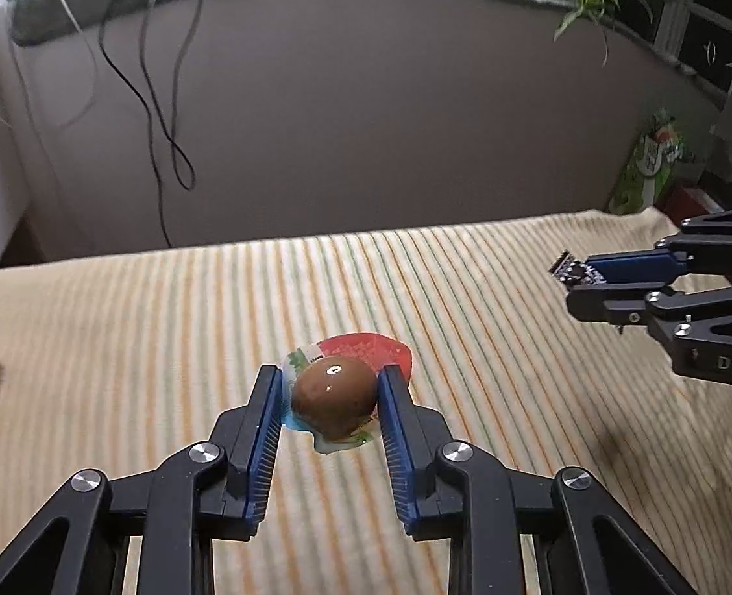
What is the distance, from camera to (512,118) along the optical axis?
1.946 ft

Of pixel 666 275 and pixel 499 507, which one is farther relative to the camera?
pixel 666 275

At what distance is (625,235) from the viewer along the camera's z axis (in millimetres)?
324

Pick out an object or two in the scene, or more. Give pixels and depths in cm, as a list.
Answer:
- striped cloth [144, 337]: 19.6 cm
- green bag [650, 161]: 68.6 cm

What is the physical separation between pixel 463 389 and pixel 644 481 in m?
0.130

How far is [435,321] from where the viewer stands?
0.773 ft

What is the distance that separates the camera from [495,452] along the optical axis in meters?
0.183

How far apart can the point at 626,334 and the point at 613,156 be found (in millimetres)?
687

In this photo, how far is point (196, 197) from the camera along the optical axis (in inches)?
21.33

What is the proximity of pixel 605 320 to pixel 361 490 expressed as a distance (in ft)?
0.448

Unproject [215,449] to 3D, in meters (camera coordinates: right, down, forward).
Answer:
(-0.031, 0.033, 0.077)

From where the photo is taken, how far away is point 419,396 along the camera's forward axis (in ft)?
0.656

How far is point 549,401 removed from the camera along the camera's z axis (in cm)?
20.6

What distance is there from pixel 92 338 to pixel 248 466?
173mm

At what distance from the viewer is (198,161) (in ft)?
1.650

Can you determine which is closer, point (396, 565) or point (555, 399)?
point (396, 565)

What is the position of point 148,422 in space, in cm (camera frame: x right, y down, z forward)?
(-10.3, 6.2, 16.5)

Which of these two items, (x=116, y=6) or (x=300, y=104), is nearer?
(x=116, y=6)
